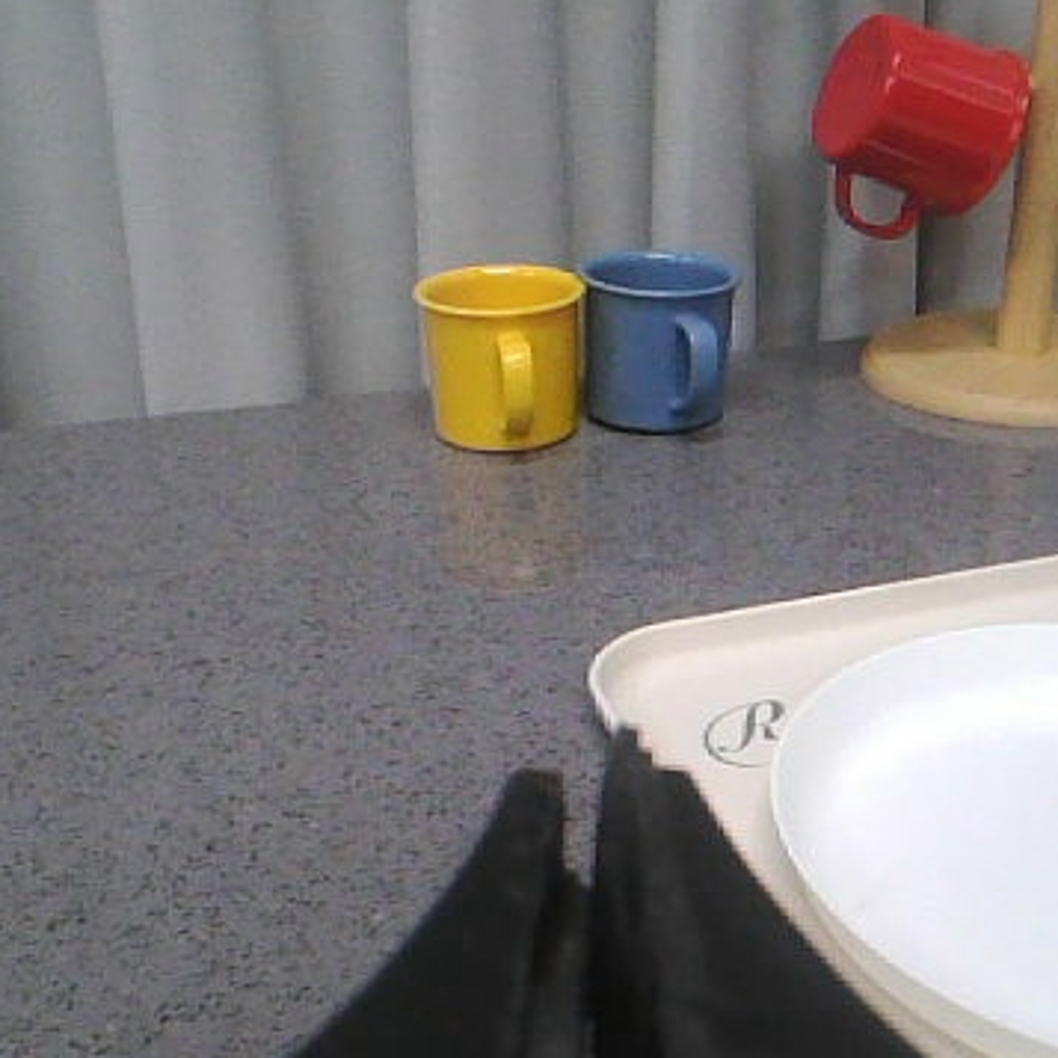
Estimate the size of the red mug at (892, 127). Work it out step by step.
Actual size ≈ 8.9 cm
Opposite edges: (816, 104), (1006, 163)
Apparent size = sqrt((1006 - 816)^2 + (163 - 104)^2) = 199 px
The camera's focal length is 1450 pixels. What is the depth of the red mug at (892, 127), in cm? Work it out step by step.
Distance = focal length * actual size / apparent size = 1450 * 8.9 / 199 = 64.8 cm
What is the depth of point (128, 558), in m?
0.554
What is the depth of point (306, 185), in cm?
68.3
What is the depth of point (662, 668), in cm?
46.4
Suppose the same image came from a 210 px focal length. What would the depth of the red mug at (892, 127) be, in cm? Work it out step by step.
Distance = focal length * actual size / apparent size = 210 * 8.9 / 199 = 9.4 cm
